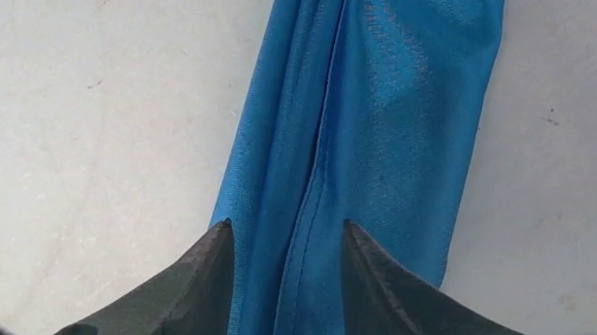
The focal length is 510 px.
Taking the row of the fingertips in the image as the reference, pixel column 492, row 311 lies below it.
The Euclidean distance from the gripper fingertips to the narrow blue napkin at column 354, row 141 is 1.8 inches.
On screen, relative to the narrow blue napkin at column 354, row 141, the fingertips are lower.
